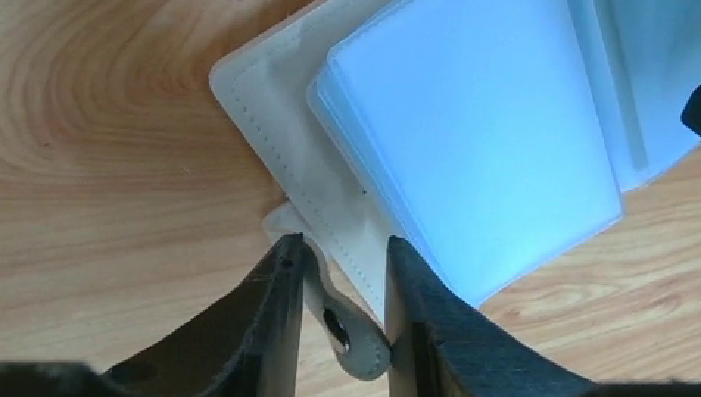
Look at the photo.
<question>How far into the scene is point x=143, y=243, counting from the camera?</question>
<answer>Estimated at 14.9 cm.</answer>
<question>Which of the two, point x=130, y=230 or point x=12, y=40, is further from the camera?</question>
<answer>The more distant is point x=130, y=230.</answer>
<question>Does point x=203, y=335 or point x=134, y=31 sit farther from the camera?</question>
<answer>Point x=134, y=31 is more distant.</answer>
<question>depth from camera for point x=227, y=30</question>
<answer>13.1 cm or so.</answer>
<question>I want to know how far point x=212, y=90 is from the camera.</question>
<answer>The camera is 13.7 cm from point x=212, y=90.</answer>
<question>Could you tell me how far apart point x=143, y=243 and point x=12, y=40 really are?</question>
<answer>5.3 cm</answer>
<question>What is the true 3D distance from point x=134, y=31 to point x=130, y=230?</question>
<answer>~4.6 cm</answer>
